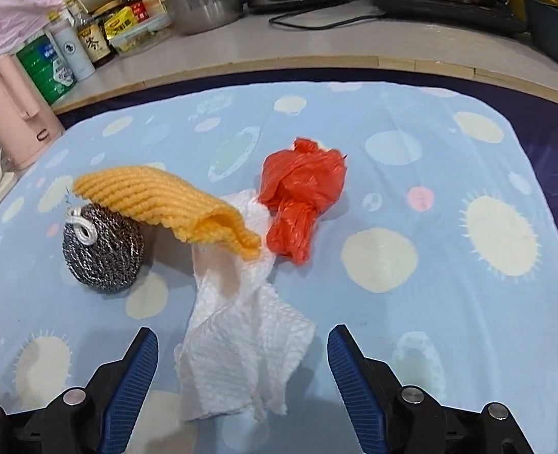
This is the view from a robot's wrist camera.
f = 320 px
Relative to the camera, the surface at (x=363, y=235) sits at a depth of 7.7 in.
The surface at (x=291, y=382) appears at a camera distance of 5.7 in.
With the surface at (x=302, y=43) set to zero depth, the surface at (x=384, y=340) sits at -9.7 in.
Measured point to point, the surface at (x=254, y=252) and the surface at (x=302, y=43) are 14.3 in apart.
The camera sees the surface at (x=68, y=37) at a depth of 23.0 in.
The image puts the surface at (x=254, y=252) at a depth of 6.4 in.
